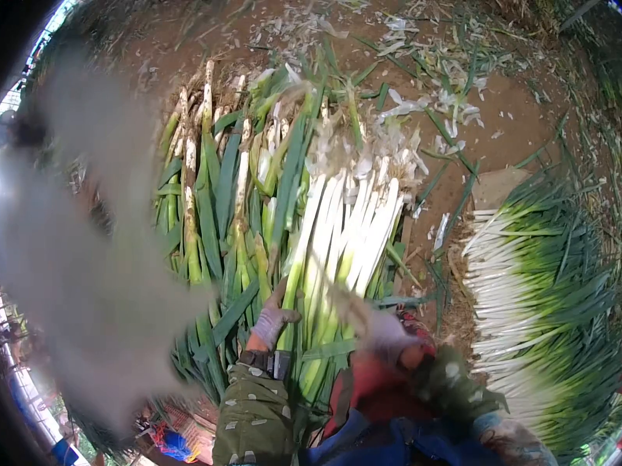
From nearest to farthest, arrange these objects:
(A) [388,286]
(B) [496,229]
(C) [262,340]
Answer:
1. (C) [262,340]
2. (A) [388,286]
3. (B) [496,229]

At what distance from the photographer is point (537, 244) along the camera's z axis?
80.3 centimetres

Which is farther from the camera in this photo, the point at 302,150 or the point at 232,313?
the point at 302,150

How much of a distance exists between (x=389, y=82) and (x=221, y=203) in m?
1.042

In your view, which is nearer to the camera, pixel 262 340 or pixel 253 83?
pixel 262 340

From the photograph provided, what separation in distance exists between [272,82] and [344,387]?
0.863 metres

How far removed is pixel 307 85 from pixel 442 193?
80.9 centimetres

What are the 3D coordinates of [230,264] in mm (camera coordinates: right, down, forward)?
(-185, 72, 526)

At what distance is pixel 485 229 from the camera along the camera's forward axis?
95.3cm

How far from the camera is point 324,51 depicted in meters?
1.024

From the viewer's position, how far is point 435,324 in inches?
41.43

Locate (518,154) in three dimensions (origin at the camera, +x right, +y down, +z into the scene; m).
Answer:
(1.199, -0.474, 0.945)

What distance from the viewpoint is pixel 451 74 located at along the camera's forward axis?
3.122 ft

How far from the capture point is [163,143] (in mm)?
511

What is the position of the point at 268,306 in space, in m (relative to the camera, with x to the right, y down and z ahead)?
(-0.084, 0.141, 0.445)

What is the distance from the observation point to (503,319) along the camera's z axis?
77.7 cm

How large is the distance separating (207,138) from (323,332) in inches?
21.09

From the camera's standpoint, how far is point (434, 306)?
105.1 cm

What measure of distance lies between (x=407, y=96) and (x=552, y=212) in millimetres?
1067

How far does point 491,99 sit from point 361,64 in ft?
2.660

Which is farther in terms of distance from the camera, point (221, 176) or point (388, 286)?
point (388, 286)

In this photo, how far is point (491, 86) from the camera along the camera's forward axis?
927mm

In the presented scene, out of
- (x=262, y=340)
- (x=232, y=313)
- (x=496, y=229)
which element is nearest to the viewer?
(x=262, y=340)
